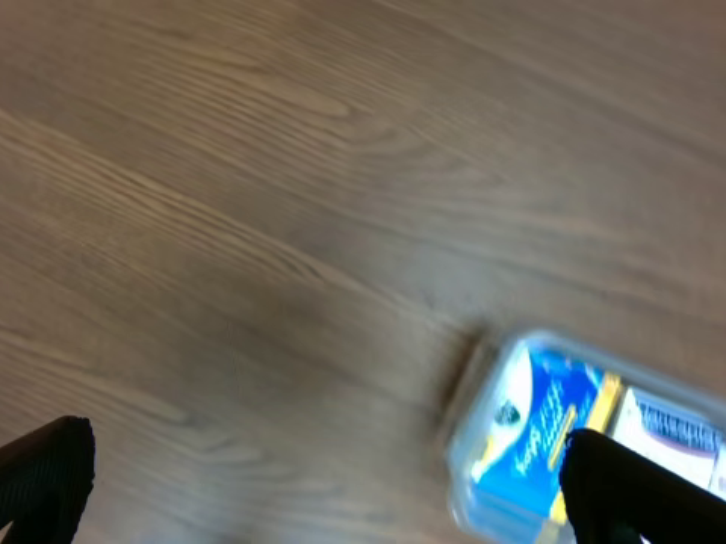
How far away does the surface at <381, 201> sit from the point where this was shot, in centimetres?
39.9 centimetres
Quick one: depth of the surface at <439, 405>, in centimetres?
39.9 centimetres
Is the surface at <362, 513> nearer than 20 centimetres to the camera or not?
No
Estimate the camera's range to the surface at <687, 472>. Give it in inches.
14.2 inches
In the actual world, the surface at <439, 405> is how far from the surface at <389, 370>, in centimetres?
4.9 centimetres
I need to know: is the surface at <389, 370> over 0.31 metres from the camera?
Yes
